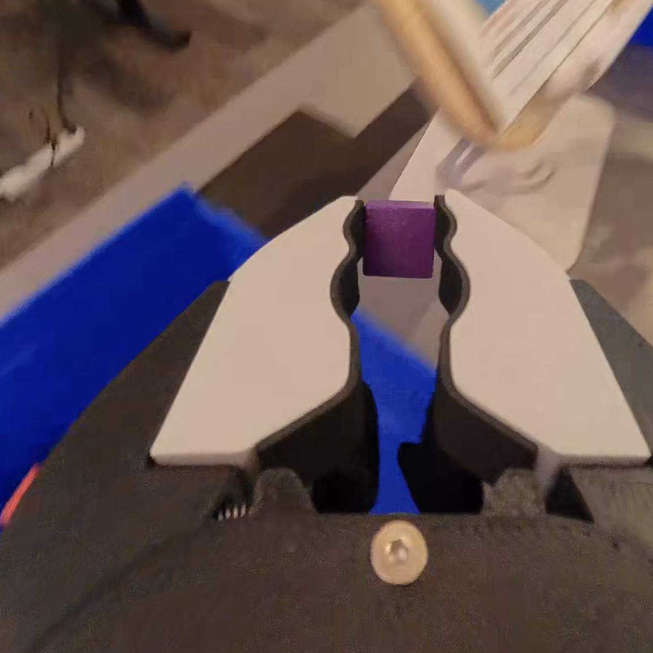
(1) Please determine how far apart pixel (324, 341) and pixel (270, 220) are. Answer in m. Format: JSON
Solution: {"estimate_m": 0.338}
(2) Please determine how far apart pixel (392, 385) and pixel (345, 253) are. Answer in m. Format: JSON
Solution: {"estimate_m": 0.185}
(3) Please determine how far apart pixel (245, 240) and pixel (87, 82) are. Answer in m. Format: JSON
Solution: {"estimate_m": 1.747}
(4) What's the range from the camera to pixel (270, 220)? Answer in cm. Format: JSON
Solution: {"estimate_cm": 40.3}
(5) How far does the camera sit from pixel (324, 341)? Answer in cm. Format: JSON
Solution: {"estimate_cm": 8.2}
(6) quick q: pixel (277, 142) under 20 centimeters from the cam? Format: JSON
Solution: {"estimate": false}
